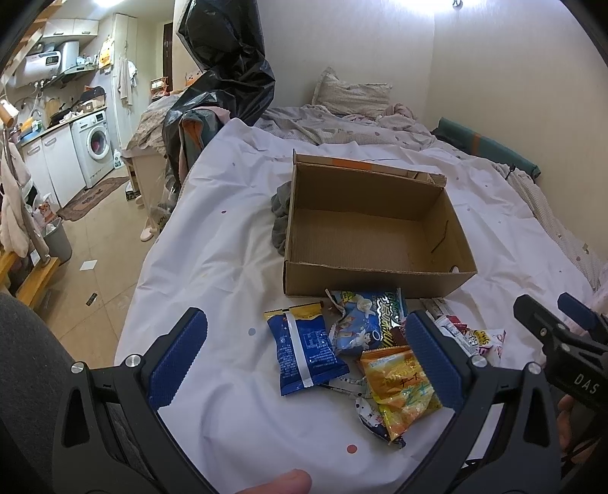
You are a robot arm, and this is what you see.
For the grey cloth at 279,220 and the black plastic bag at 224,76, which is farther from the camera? black plastic bag
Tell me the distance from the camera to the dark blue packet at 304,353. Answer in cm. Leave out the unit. 22.9
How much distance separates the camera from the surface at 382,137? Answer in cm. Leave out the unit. 95.1
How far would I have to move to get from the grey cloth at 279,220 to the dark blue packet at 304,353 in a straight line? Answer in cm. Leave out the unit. 27.1
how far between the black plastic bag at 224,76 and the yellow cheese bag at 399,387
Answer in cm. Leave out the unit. 113.8
